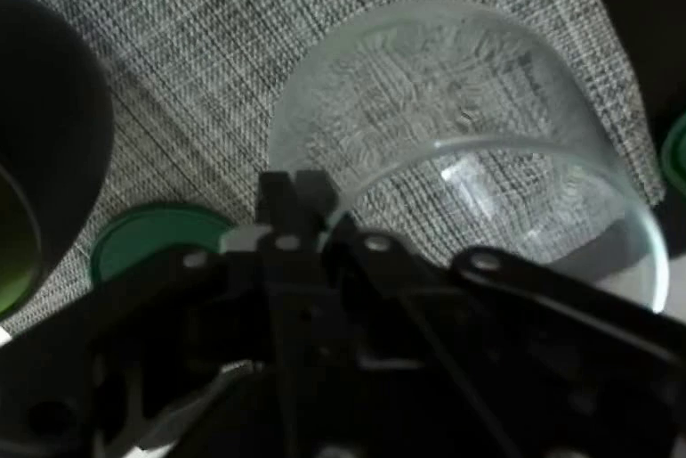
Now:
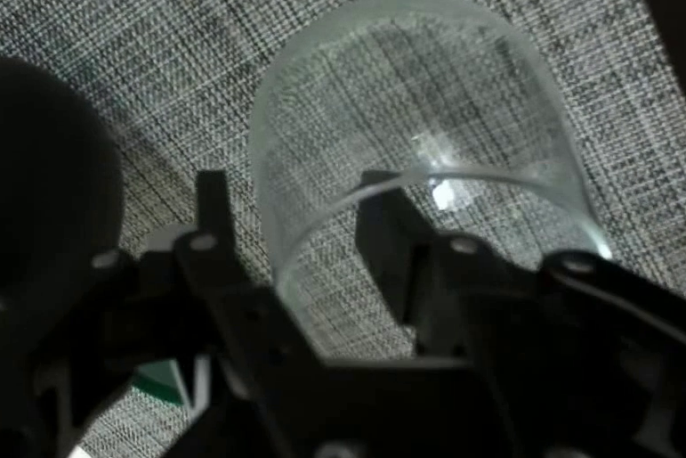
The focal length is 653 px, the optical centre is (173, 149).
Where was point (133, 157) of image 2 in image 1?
[117, 89]
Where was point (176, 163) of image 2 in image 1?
[158, 94]
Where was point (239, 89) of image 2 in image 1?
[216, 19]
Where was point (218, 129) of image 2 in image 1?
[197, 59]
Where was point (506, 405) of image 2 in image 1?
on the gripper
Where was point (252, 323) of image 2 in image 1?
on the gripper
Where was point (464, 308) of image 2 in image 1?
on the gripper
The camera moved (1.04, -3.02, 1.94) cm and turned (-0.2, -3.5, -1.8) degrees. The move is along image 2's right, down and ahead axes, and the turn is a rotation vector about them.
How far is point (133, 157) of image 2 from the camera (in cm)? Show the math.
In image 1: (117, 89)
Lens distortion: small
Corrected for the turn = (117, 89) rotated by (0.2, 3.5, 1.8) degrees = (159, 86)
Disparity in y = 86 - 157 = -71 px
Pixels from centre = 86 - 149 = -63 px
Depth = (focal length * move down - pixels from centre * move ahead) / disparity = (653 * (-3.02) - (-63) * 1.94) / (-71) = (-1972.06 - (-122.22)) / (-71) = -1849.84 / (-71) = 26.1 cm
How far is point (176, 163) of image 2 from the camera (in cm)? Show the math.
In image 1: (158, 94)
Lens distortion: small
Corrected for the turn = (158, 94) rotated by (0.2, 3.5, 1.8) degrees = (200, 92)
Disparity in y = 92 - 163 = -71 px
Pixels from centre = 92 - 149 = -57 px
Depth = (focal length * move down - pixels from centre * move ahead) / disparity = (653 * (-3.02) - (-57) * 1.94) / (-71) = (-1972.06 - (-110.58)) / (-71) = -1861.48 / (-71) = 26.2 cm
